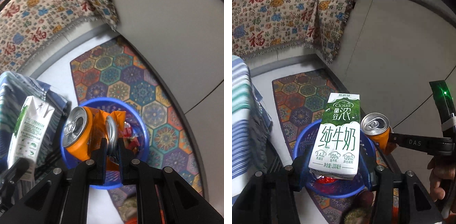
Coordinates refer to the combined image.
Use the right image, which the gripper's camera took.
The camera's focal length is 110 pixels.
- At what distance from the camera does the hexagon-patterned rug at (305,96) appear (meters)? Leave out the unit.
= 0.670
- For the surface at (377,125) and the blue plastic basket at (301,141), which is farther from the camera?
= blue plastic basket at (301,141)
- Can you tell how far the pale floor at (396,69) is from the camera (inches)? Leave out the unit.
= 13.9
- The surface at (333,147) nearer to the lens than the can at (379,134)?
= Yes
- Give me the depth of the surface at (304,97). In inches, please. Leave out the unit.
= 26.2
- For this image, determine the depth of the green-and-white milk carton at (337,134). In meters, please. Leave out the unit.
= 0.114
